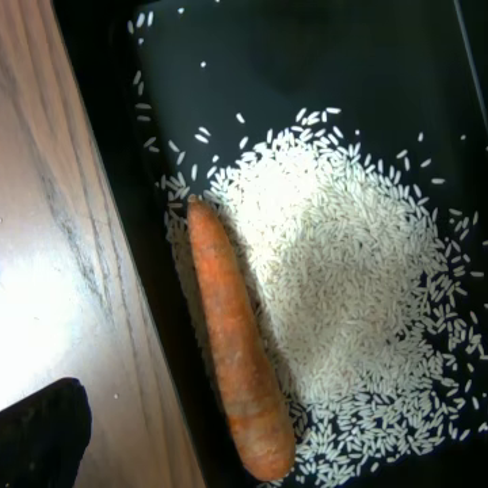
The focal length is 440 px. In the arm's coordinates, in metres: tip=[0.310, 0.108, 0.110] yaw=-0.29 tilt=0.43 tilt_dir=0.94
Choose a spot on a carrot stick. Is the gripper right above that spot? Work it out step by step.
Carrot stick: pixel (259, 424)
Going straight down, the gripper lands at: (254, 309)
Offset right in the picture ≈ 0.001 m
Offset up in the picture ≈ -0.047 m
Picture right, in the arm's axes = (cos(yaw), sin(yaw)) = (cos(-0.29), sin(-0.29)) = (0.958, -0.286)
Picture up, in the arm's axes = (-sin(yaw), cos(yaw)) = (0.286, 0.958)
Move = offset right × picture right + offset up × picture up = 0.001 × (0.958, -0.286) + (-0.047) × (0.286, 0.958) = (-0.012, -0.045) m
Goal = tip + move = (0.310, 0.108) + (-0.012, -0.045) = (0.298, 0.063) m
Length of the move = √((-0.012)² + (-0.045)²) = 0.047 m
Lined up (within 0.02 m)? 0.047 ≥ 0.02, so no
